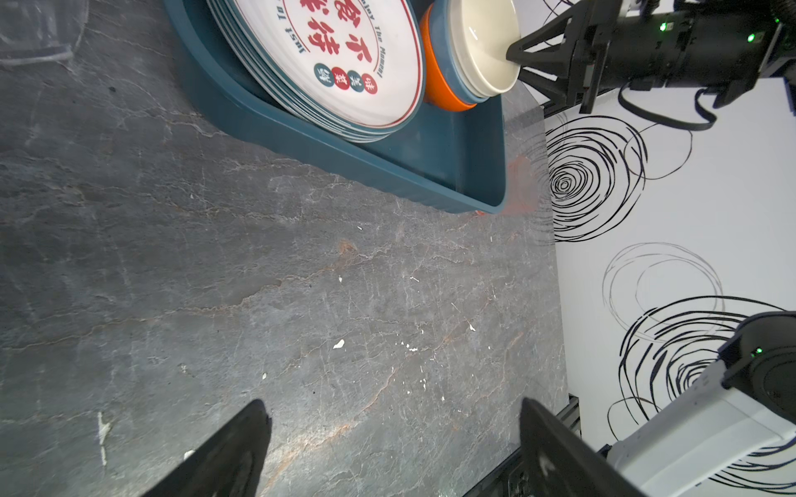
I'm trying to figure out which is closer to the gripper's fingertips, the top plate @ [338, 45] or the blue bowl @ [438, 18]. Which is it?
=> The top plate
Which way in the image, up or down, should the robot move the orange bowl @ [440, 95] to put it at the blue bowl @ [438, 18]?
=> Up
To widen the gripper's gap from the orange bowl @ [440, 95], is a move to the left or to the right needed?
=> Left
